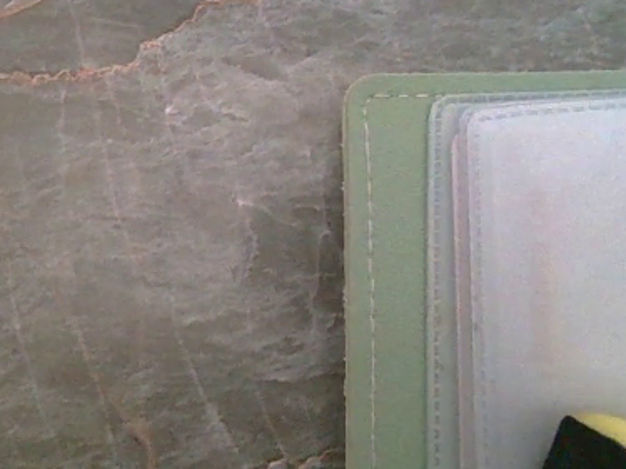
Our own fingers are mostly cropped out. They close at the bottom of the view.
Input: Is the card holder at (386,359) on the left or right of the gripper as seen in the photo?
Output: Right
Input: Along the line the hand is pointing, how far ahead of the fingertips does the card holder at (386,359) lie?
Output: Roughly 1.5 cm
